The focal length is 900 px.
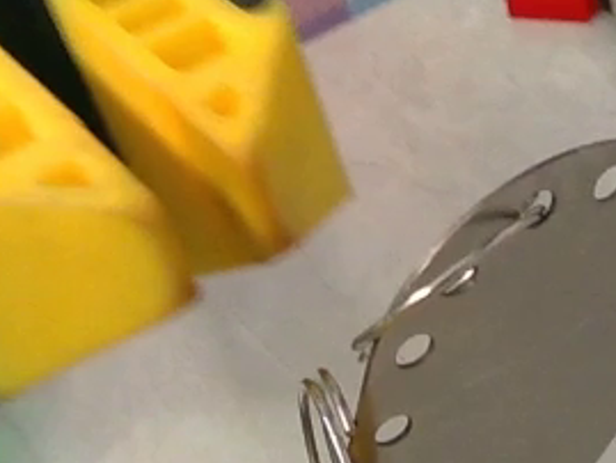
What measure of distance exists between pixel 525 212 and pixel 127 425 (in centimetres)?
40.8

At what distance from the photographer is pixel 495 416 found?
134 millimetres

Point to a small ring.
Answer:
[324, 438]

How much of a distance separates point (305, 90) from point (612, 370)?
68 millimetres

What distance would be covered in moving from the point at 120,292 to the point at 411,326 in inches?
1.49

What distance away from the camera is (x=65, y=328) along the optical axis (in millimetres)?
111

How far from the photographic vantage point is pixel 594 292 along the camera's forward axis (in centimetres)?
13.4

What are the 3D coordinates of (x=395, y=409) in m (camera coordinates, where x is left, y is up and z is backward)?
(-0.012, -0.024, -0.122)

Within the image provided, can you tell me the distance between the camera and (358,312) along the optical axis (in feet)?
1.614

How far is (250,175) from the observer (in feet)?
0.353

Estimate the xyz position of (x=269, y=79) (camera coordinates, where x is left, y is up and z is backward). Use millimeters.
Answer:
(5, 20, -117)

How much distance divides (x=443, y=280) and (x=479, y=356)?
1.5 centimetres

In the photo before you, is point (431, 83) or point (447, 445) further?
point (431, 83)

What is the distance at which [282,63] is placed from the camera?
4.77 inches

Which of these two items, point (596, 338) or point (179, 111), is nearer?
point (179, 111)

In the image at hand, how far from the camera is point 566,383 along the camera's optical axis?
0.139 metres

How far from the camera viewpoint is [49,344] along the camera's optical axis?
0.371ft

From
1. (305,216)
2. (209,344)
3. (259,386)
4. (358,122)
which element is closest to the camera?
(305,216)
